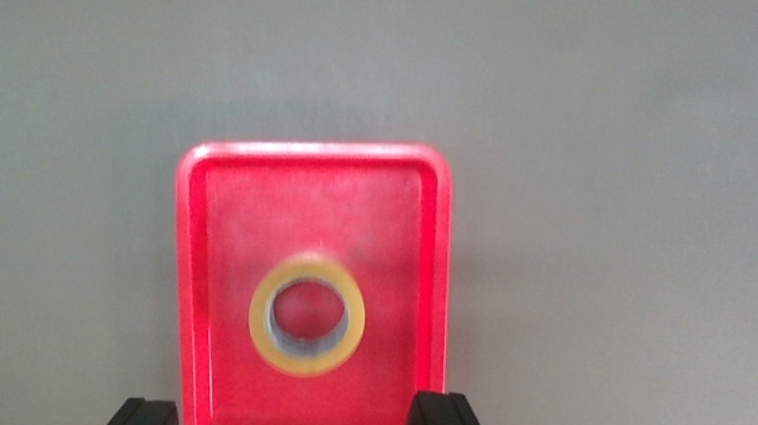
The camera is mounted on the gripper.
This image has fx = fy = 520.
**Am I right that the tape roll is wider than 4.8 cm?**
yep

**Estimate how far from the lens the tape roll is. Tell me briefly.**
Close to 50.6 cm.

